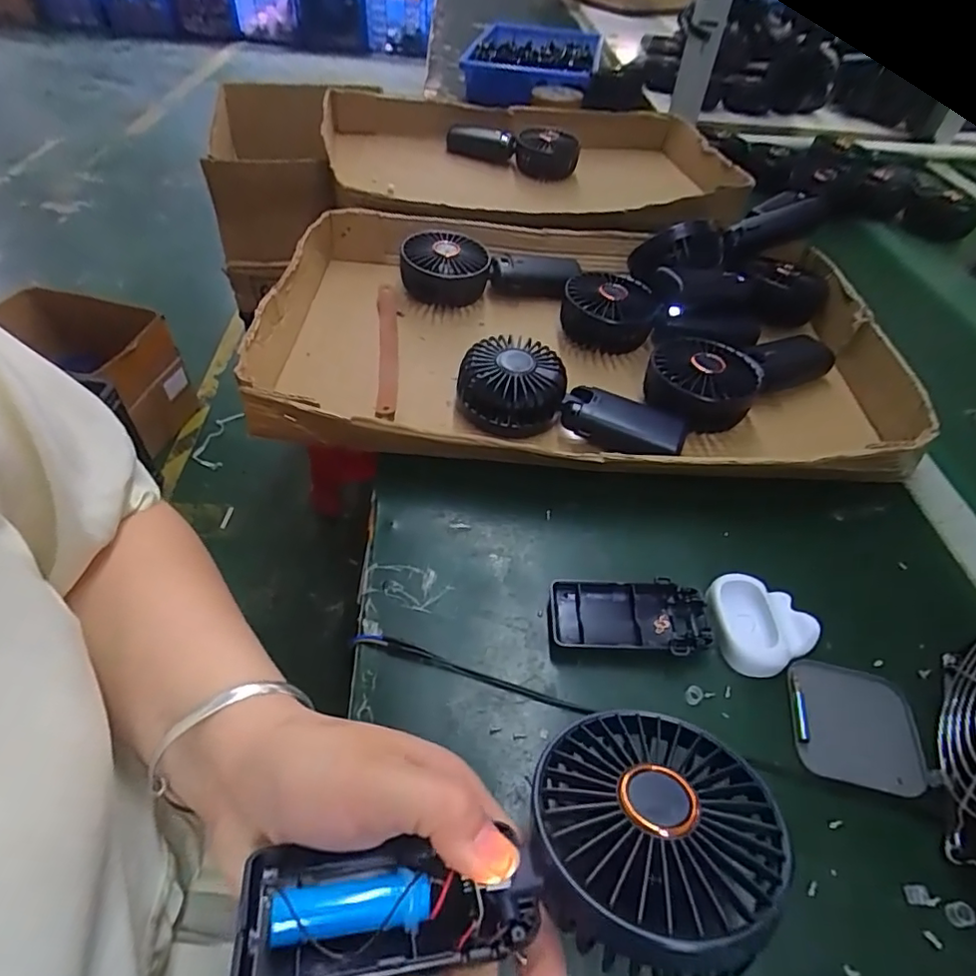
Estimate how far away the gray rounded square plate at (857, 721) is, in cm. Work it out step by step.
Opposite edges: (794, 730), (918, 731)
True size ~ 6.9 cm
Size in the image = sqrt((918 - 794)**2 + (731 - 730)**2) = 124 px
Focal length ~ 570 px
Depth = focal length * true size / size in the image = 570 * 6.9 / 124 = 31.7 cm
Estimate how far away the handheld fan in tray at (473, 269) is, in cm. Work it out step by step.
Opposite edges: (401, 247), (581, 272)
True size ~ 18.7 cm
Size in the image = sqrt((581 - 401)**2 + (272 - 247)**2) = 182 px
Depth = focal length * true size / size in the image = 570 * 18.7 / 182 = 58.6 cm
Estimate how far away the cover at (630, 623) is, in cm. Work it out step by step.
Opposite edges: (548, 609), (708, 620)
True size ~ 9.8 cm
Size in the image = sqrt((708 - 548)**2 + (620 - 609)**2) = 160 px
Depth = focal length * true size / size in the image = 570 * 9.8 / 160 = 34.9 cm
